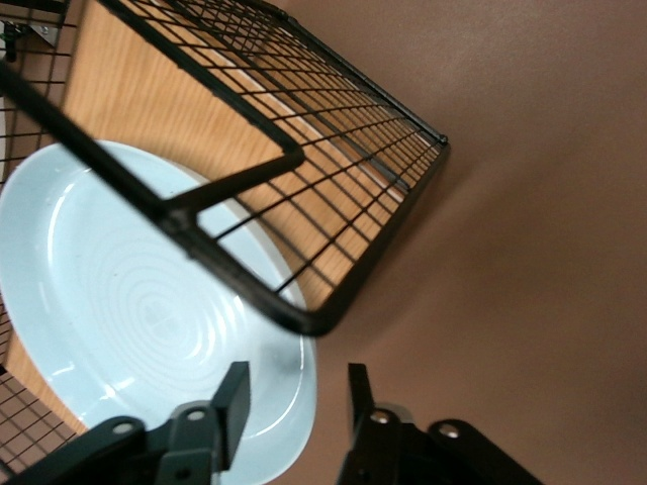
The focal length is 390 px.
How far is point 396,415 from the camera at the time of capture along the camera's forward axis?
0.117m

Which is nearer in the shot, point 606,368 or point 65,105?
point 65,105

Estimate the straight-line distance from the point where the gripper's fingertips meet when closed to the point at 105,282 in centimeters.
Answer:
12.1

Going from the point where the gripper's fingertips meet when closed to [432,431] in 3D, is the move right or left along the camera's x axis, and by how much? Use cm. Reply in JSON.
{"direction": "right", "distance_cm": 4.0}

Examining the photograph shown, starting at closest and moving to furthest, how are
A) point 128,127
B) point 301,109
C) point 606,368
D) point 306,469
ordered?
point 301,109 < point 128,127 < point 606,368 < point 306,469

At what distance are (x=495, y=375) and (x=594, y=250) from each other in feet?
0.428

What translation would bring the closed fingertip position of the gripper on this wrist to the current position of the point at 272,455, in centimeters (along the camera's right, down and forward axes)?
(-1.5, 4.1, 2.2)

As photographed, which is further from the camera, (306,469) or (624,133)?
(306,469)

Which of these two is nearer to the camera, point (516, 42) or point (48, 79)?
point (516, 42)

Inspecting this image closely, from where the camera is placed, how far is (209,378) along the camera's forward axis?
0.674ft

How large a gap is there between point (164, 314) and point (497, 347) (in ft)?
0.850

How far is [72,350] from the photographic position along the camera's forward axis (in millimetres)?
227

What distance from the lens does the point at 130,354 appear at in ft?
0.722

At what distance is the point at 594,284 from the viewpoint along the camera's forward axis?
276mm

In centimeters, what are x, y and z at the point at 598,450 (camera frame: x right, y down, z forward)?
(22.5, 17.0, 31.9)

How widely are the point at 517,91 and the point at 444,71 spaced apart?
0.161ft

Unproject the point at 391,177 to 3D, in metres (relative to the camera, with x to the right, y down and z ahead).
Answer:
(0.025, -0.025, 0.148)

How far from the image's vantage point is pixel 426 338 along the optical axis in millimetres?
342

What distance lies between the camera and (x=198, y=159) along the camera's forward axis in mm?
162

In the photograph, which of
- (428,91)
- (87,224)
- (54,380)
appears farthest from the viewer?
(428,91)

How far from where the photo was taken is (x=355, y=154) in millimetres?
141

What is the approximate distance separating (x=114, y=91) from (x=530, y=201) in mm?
260

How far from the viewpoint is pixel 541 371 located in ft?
1.030

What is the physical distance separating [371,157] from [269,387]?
118 millimetres

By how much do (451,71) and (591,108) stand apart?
0.295ft

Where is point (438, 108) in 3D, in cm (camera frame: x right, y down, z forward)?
(7.9, -9.5, 27.5)

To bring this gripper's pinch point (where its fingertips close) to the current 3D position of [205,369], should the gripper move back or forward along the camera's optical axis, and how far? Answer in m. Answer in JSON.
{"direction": "forward", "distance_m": 0.041}
